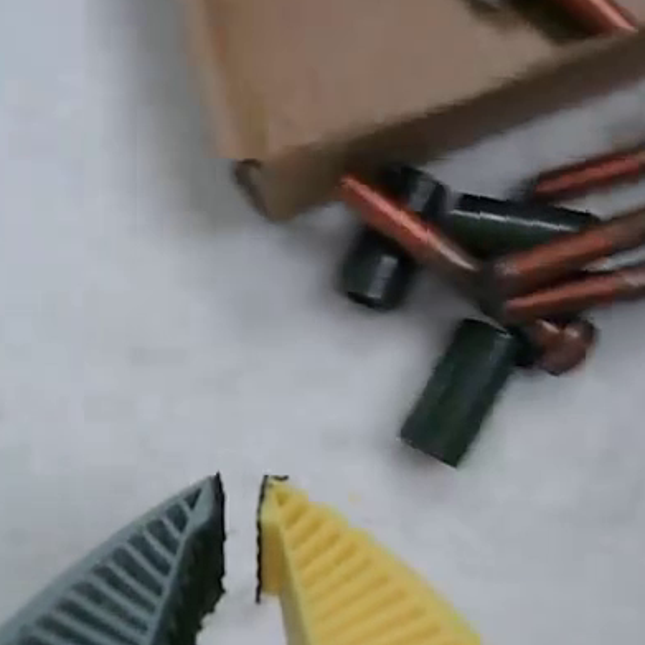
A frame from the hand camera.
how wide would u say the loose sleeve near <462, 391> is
19 millimeters
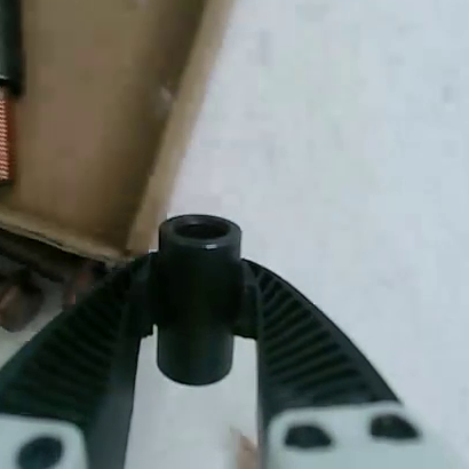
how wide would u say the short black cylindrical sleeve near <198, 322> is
22 millimeters
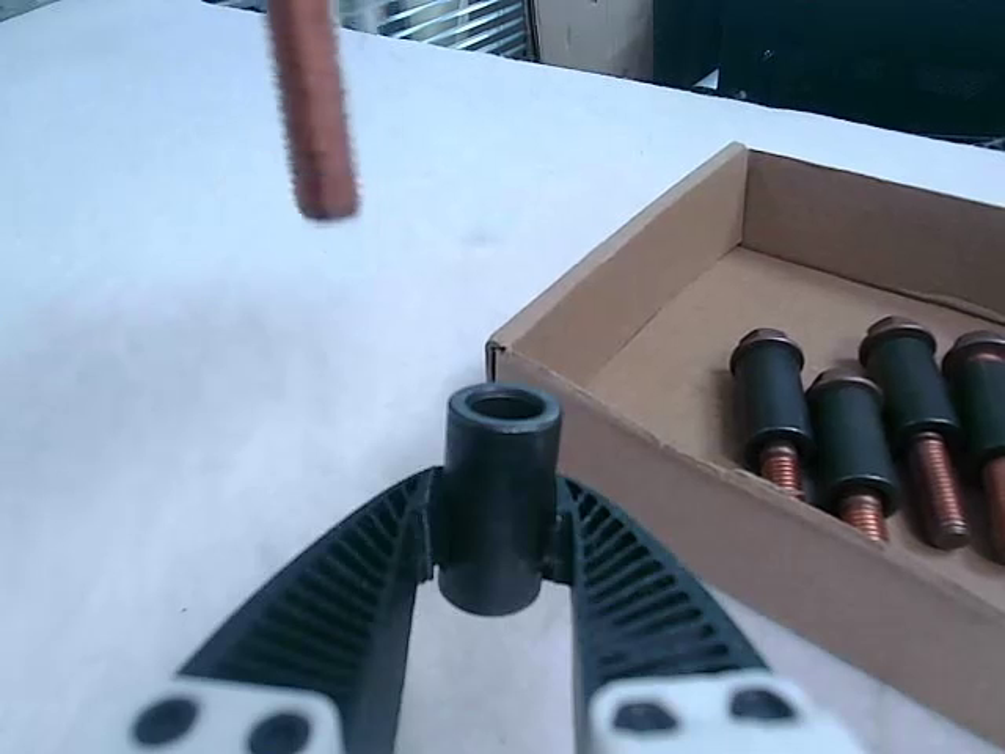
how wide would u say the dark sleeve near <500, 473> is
22 millimeters
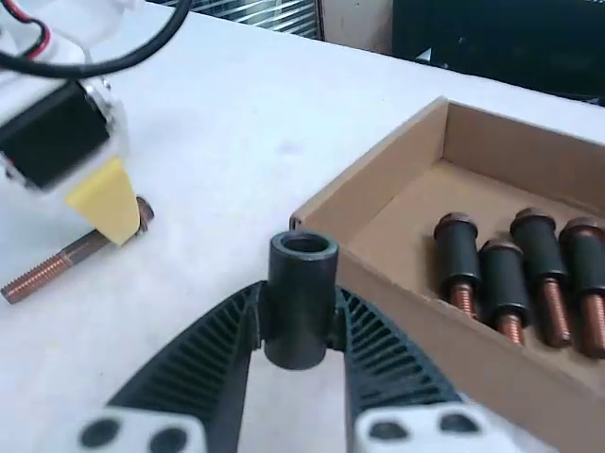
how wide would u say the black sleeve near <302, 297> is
21 millimeters
